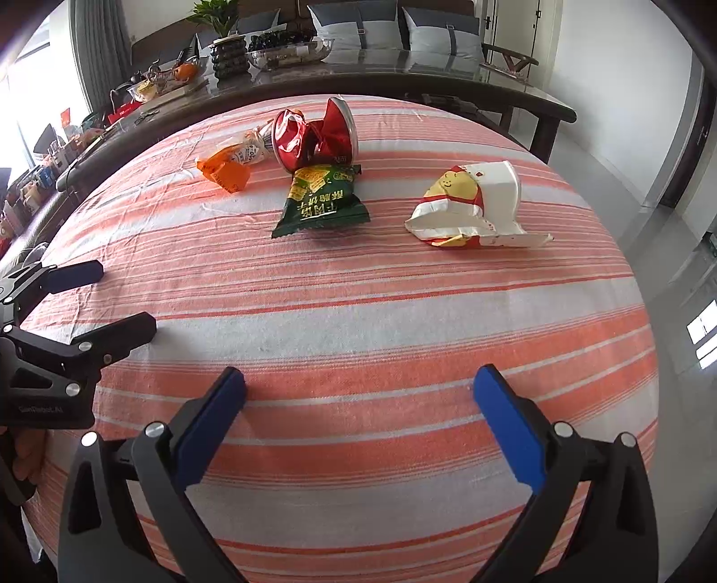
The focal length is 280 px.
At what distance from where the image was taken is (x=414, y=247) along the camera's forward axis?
15.5cm

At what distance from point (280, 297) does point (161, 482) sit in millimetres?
104

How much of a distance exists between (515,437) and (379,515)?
0.056 metres

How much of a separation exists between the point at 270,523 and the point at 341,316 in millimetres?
98

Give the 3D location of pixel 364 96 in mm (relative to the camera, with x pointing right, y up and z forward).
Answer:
(11, 317, 355)

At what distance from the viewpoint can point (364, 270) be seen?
14.5 cm

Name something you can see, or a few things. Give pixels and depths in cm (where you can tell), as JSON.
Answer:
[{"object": "dark table", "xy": [403, 76], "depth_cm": 37.0}, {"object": "crushed red can", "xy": [313, 136], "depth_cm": 15.8}, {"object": "potted plant", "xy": [224, 30]}, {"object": "glass bowl", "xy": [291, 51]}, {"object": "green snack wrapper", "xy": [320, 202], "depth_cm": 15.9}]

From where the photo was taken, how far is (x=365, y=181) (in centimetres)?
19.6

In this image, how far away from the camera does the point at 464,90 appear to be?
15.42 inches

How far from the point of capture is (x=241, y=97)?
0.353 metres

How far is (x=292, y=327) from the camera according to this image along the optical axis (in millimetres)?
126

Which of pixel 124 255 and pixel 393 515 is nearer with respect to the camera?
pixel 393 515

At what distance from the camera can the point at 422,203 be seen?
155 mm

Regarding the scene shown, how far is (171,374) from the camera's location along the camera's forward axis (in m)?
0.110

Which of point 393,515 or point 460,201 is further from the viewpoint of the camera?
point 460,201

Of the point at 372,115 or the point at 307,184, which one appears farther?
the point at 372,115

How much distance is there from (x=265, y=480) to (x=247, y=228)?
14.8 cm

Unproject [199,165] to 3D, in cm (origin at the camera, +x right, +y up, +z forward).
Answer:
(-13.0, 10.8, 18.0)
